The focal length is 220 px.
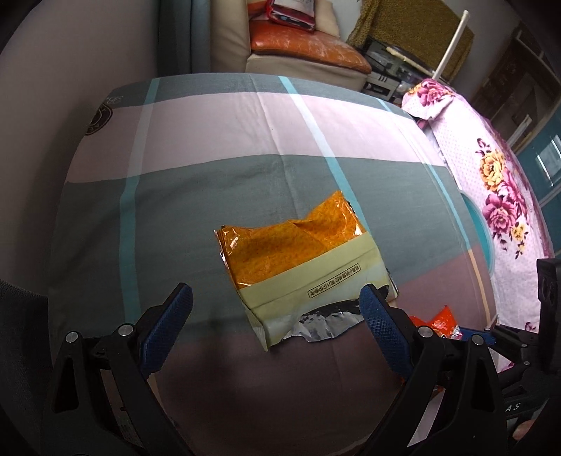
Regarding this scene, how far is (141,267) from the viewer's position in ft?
0.459

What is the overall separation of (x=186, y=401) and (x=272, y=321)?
9.1cm

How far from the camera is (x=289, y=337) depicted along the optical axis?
141mm

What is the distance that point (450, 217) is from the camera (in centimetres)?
24.5

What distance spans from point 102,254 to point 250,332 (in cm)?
13.4

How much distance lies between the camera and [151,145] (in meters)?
0.191

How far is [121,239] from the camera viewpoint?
14.4 centimetres

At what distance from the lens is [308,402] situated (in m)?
0.121

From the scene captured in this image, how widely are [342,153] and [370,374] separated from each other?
235 mm

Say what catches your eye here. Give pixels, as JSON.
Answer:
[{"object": "flowered cover", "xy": [498, 175]}]

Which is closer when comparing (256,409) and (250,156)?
(256,409)

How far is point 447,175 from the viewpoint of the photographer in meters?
0.294

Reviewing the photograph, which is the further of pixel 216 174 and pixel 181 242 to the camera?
pixel 216 174

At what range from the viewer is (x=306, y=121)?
0.831ft

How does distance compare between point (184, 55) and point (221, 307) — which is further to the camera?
point (184, 55)

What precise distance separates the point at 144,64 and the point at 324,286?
82.6 centimetres

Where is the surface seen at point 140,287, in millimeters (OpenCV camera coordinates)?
(-100, 44, 134)

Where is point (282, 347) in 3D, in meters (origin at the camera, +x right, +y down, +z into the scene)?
(0.005, 0.085, 0.138)
